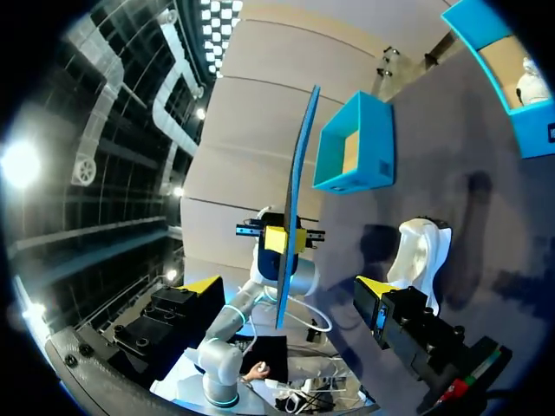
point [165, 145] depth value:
15 ft
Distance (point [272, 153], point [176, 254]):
20 ft
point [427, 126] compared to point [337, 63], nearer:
point [427, 126]
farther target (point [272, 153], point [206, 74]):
point [206, 74]
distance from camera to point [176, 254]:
19 ft
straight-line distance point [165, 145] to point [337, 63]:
18 ft
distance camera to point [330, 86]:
6 ft
